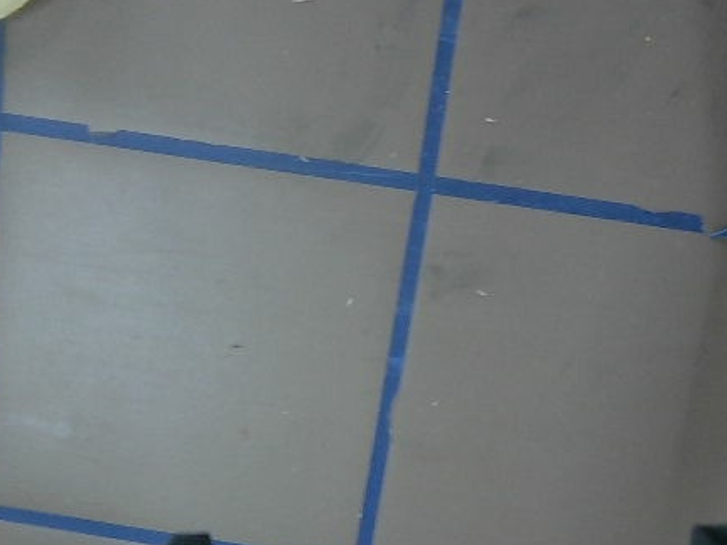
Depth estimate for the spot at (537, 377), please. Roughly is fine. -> 444 millimetres
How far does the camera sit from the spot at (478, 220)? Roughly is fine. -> 429 millimetres
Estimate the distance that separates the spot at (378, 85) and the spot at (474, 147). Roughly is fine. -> 62 millimetres
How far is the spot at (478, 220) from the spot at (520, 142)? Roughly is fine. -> 48 millimetres
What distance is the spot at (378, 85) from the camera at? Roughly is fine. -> 420 millimetres
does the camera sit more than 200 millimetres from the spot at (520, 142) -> yes
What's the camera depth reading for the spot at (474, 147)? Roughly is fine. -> 422 millimetres
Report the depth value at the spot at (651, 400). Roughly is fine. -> 441 millimetres
